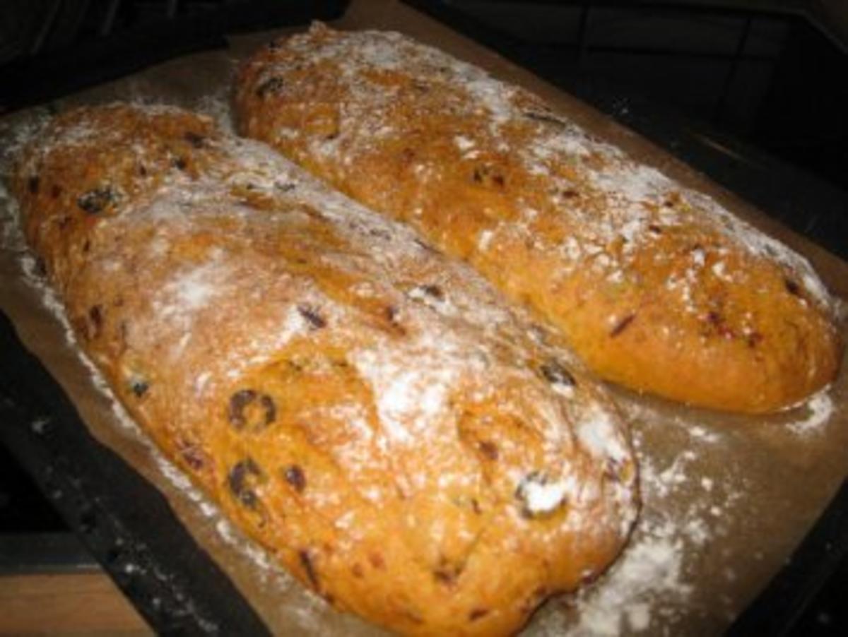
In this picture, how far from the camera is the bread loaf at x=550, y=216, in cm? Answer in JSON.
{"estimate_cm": 57.7}

